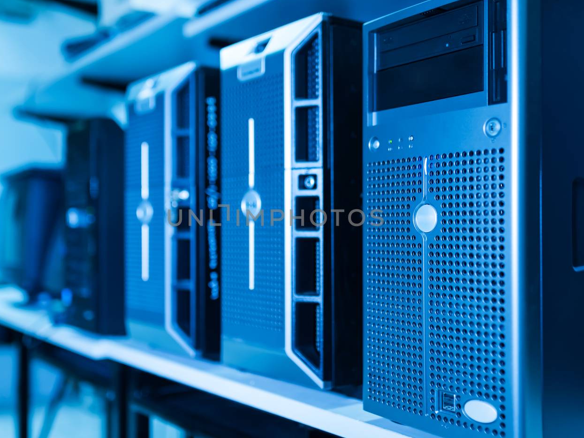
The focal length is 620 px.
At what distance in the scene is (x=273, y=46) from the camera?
3.05 feet

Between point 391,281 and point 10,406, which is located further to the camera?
point 10,406

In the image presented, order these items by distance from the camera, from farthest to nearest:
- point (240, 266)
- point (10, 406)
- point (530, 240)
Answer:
point (10, 406) > point (240, 266) > point (530, 240)

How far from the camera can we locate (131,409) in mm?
1315

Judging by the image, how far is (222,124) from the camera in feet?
3.44

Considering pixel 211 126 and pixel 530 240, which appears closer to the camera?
pixel 530 240

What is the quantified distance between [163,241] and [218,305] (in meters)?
0.16

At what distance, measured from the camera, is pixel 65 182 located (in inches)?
61.1

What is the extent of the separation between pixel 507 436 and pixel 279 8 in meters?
0.83

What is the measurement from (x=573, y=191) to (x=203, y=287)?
0.70m

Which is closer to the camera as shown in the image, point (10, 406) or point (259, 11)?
point (259, 11)

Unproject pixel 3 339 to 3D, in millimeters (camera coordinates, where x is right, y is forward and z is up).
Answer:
(-1006, 2124, -421)

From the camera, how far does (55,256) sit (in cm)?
197

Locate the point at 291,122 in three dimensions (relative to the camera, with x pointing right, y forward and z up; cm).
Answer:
(0, 90, 14)

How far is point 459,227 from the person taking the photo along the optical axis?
644mm

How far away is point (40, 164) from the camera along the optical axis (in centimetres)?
300

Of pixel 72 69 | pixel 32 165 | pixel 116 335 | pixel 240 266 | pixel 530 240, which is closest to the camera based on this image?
pixel 530 240

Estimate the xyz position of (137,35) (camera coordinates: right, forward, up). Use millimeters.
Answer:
(-363, 1435, 429)

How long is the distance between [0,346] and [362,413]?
5.72ft

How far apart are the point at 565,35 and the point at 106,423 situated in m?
2.37

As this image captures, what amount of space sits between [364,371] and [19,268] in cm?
168

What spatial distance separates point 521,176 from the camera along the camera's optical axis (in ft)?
1.91

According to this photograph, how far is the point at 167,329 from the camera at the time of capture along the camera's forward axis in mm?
1169
